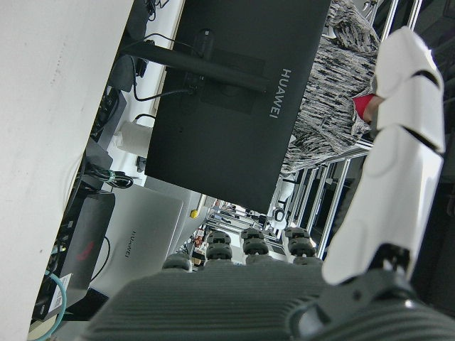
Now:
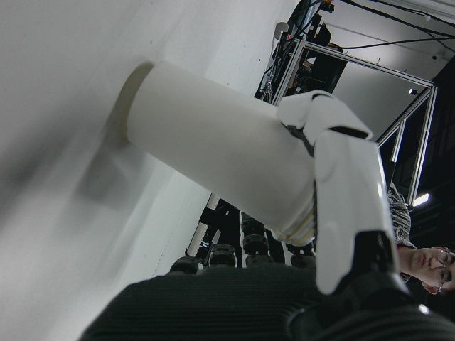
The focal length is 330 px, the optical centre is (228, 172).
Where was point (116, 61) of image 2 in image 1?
out of view
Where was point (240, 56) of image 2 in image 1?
out of view
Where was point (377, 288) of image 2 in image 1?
on the gripper
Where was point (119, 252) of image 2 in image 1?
out of view
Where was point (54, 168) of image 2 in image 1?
out of view
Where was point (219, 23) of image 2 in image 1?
out of view
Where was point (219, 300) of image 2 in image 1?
on the gripper
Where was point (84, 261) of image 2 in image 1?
out of view
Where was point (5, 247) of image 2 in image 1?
out of view
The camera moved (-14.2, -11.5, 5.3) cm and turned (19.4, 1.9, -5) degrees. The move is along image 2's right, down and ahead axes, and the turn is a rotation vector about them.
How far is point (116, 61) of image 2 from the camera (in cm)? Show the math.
In image 1: out of view, so can't triangulate
Estimated depth ≈ 16.1 cm
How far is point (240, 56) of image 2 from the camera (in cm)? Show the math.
In image 1: out of view, so can't triangulate
Estimated depth ≈ 40.7 cm
